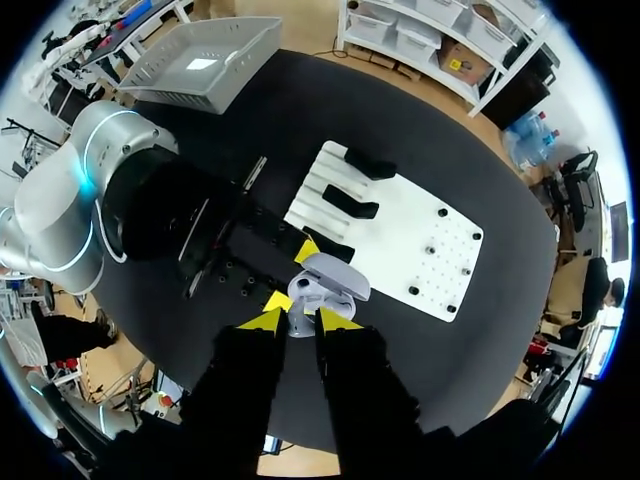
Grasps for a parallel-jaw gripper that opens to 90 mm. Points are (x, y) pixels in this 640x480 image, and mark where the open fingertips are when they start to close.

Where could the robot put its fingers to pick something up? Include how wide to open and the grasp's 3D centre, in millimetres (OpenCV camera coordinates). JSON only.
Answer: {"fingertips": [[340, 220], [353, 191]], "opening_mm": 42, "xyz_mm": [50, -34, 262]}

